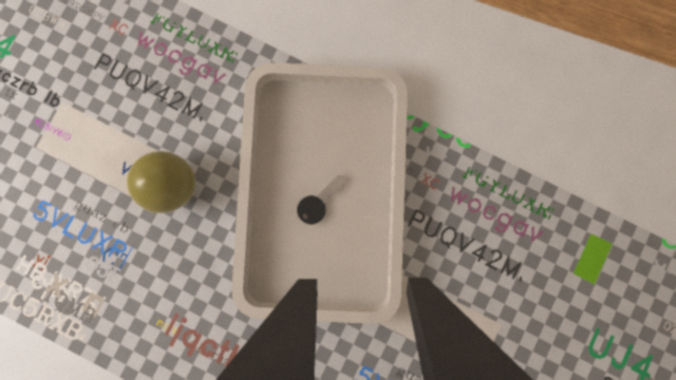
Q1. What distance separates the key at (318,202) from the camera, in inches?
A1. About 10.8 in from the camera.

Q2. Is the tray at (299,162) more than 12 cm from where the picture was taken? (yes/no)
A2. Yes

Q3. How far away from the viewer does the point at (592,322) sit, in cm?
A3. Its depth is about 27.5 cm.

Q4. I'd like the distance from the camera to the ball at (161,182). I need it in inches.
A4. It's roughly 9.5 in from the lens.

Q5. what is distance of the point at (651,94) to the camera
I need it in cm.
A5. The camera is 28.9 cm from the point at (651,94).

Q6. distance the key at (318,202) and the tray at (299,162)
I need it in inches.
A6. roughly 1.3 in

